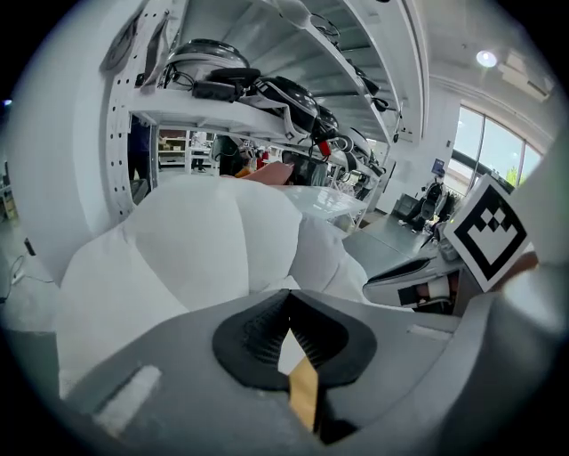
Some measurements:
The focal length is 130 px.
Tell me the distance from the viewpoint to the surface at x=364, y=170.
Around 935 mm.
Estimate the distance that separates the surface at x=405, y=202 and the surface at x=284, y=115.
Around 4354 mm.
In this picture, how far from the camera is the surface at x=405, y=202?
Around 3045 mm.
